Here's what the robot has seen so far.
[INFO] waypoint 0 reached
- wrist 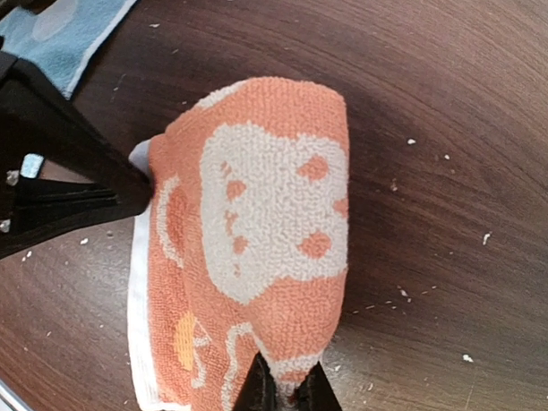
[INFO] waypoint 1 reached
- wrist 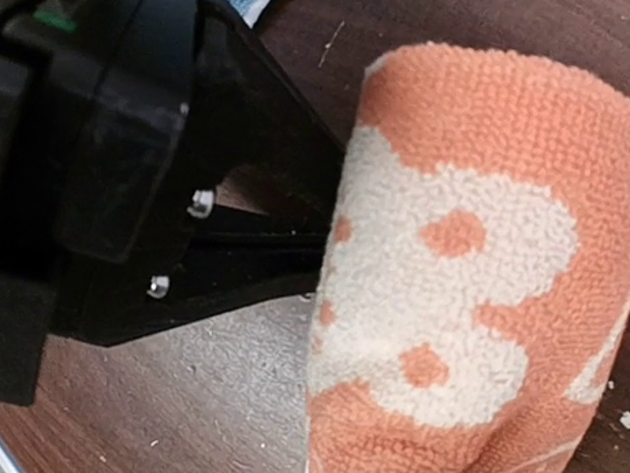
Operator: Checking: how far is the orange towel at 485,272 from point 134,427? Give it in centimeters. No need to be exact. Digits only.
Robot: 15
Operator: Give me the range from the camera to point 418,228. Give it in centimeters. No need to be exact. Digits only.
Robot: 7
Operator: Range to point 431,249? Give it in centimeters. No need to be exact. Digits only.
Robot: 7
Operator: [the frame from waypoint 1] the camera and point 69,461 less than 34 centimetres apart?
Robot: yes
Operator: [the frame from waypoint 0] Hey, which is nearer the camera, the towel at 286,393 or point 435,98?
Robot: towel at 286,393
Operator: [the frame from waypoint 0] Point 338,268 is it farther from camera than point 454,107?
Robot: no
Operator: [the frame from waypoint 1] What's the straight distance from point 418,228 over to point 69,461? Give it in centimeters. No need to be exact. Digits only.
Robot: 20
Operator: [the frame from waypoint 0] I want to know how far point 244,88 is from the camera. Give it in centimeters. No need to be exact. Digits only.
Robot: 9
